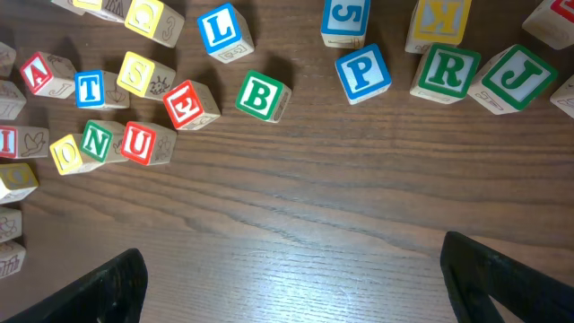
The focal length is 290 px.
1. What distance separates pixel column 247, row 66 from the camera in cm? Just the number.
24.6
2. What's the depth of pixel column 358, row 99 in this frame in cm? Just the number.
20.3
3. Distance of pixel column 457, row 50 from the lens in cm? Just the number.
18.1
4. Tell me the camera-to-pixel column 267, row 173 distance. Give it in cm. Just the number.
24.9
